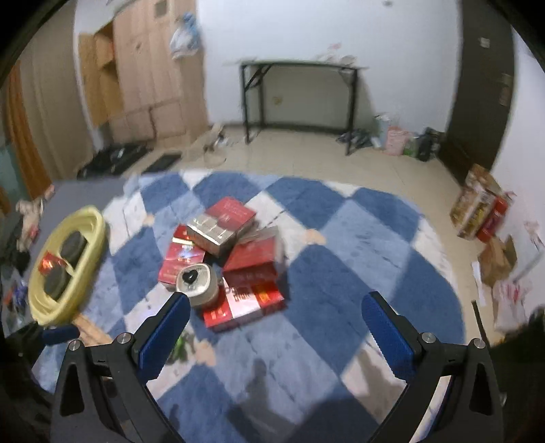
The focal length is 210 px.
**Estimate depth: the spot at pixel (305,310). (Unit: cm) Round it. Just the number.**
22

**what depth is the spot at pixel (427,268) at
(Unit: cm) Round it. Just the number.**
24

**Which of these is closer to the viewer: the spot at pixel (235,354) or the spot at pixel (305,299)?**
spot at pixel (235,354)

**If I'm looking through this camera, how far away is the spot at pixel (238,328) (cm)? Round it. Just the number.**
21

